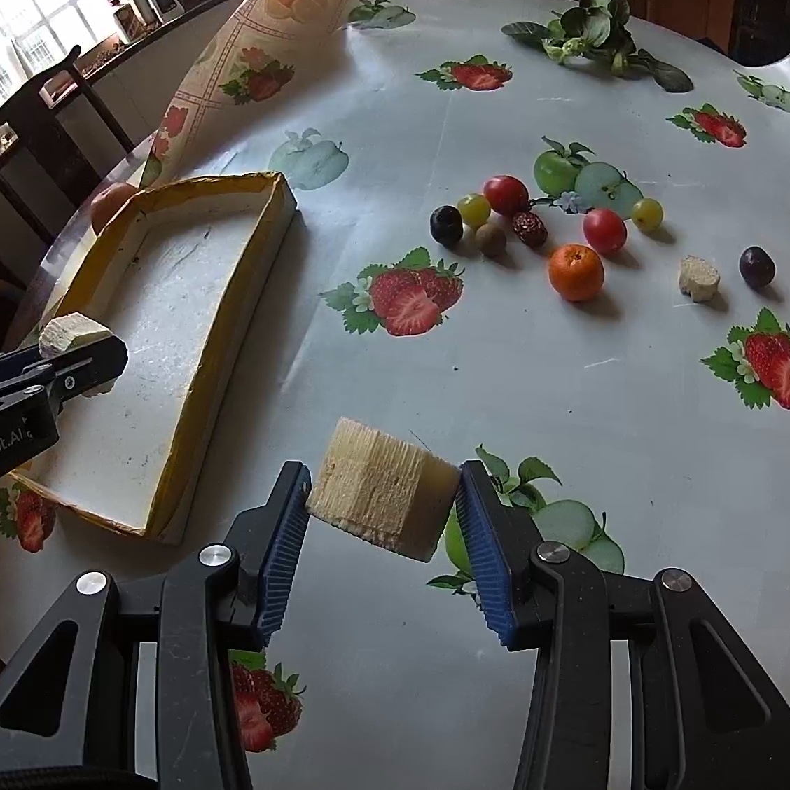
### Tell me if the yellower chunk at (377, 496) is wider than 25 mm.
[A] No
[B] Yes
[B] Yes

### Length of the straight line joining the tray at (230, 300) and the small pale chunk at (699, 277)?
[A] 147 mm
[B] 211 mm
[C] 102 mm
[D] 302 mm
[D] 302 mm

